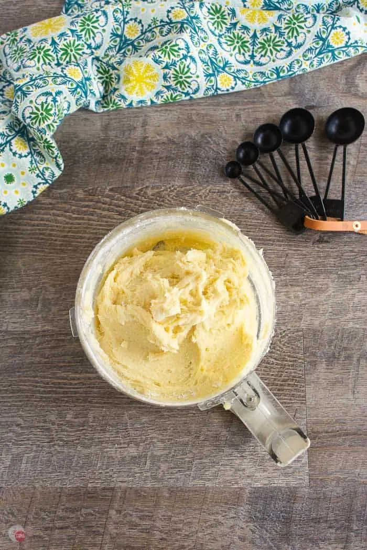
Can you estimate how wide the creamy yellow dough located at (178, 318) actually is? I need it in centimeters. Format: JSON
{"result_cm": 15.5}
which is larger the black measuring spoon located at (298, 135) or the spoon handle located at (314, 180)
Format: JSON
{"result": "black measuring spoon"}
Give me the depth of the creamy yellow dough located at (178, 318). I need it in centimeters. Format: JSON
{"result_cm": 68.2}
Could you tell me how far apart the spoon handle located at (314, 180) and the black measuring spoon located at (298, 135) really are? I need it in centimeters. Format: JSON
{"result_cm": 5.3}
